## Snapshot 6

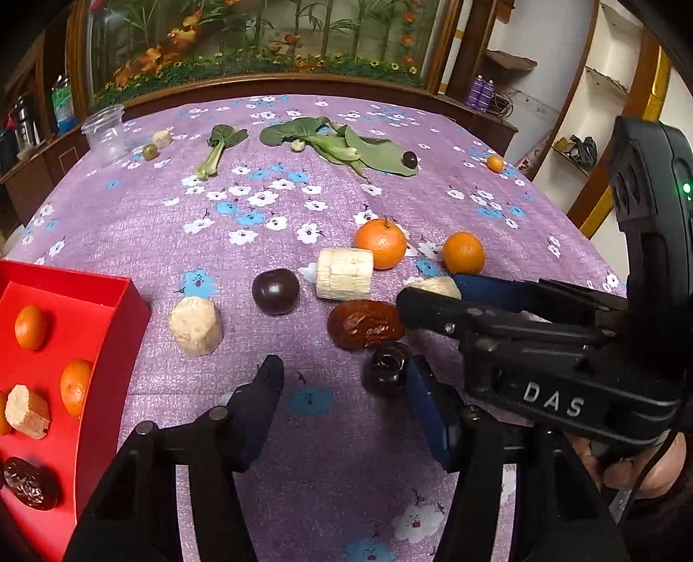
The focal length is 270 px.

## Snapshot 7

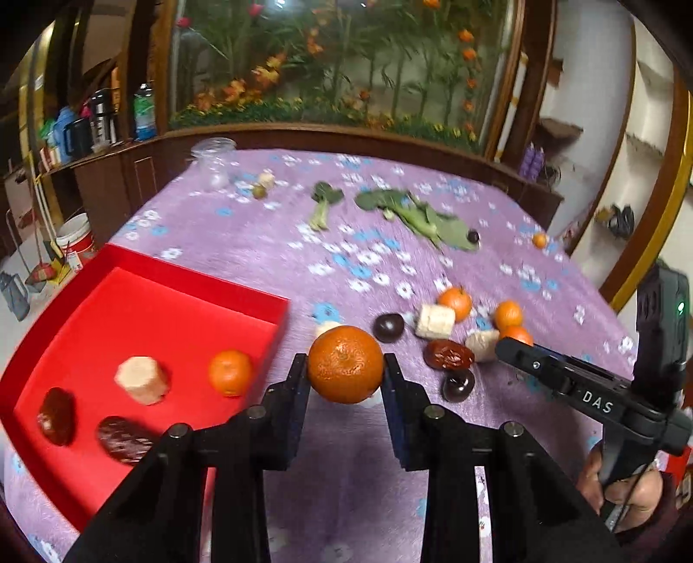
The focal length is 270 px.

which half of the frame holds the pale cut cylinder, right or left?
Left.
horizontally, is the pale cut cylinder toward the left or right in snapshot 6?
Left.
